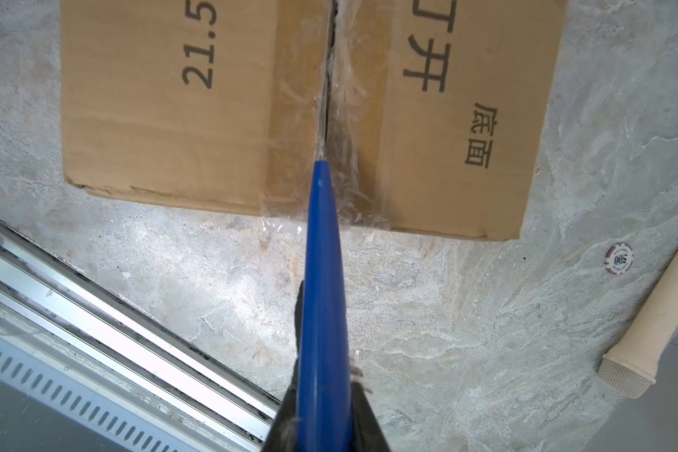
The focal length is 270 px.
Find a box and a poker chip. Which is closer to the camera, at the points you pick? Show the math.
Box: at (193, 64), depth ≈ 11.3 cm
Poker chip: at (618, 260), depth ≈ 36.7 cm
Comparison: 11.3 < 36.7
Closer to the camera: box
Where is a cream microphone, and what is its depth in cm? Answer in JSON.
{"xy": [629, 363], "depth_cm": 35.2}
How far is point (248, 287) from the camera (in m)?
0.314
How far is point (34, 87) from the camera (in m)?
0.260
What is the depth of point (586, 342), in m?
0.384
